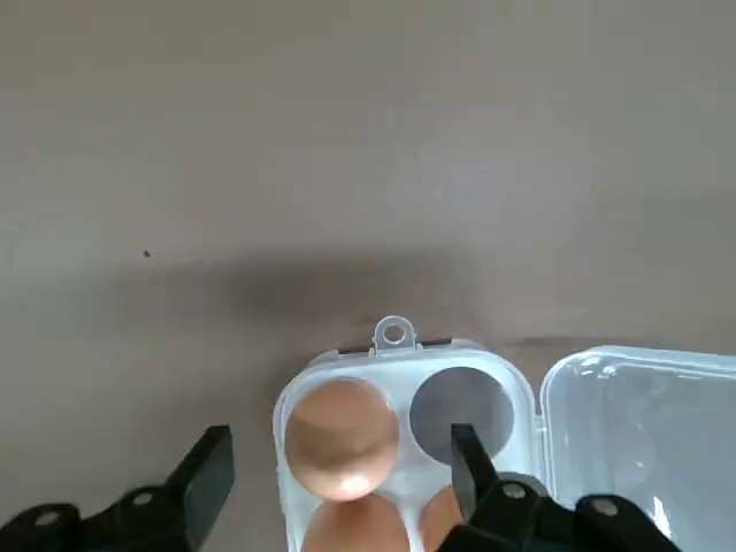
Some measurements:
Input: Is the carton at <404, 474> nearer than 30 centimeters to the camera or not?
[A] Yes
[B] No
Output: A
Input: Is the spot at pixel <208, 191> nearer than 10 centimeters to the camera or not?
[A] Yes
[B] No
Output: B
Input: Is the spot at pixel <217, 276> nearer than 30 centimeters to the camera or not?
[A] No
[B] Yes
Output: B
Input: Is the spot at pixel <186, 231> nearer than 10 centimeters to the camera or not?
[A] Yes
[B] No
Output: B
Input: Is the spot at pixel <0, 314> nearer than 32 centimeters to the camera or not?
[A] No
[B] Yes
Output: B
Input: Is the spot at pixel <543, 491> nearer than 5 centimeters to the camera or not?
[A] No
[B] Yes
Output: A
